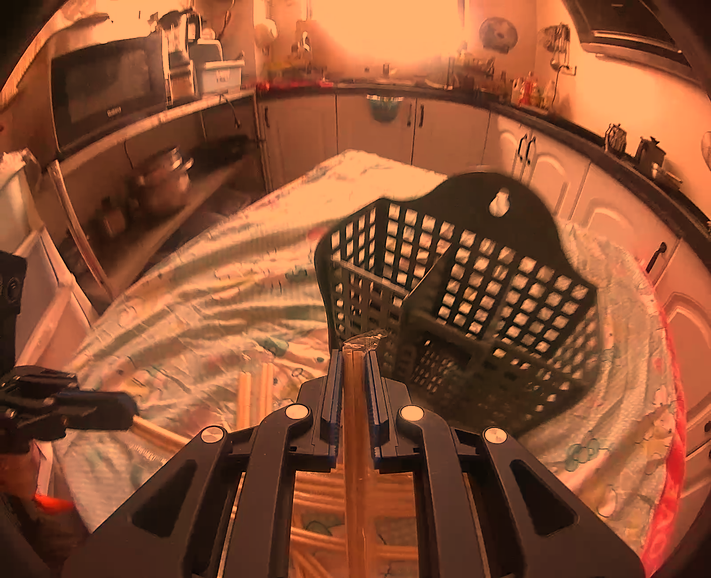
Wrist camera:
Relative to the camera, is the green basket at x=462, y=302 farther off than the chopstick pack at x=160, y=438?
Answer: yes
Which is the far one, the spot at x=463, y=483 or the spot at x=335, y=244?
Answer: the spot at x=335, y=244
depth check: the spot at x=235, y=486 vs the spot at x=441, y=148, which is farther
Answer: the spot at x=441, y=148
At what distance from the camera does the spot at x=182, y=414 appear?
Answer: 18.4 cm
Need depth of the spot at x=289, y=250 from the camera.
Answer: 34.8 cm
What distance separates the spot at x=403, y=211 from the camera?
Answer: 19.2 cm
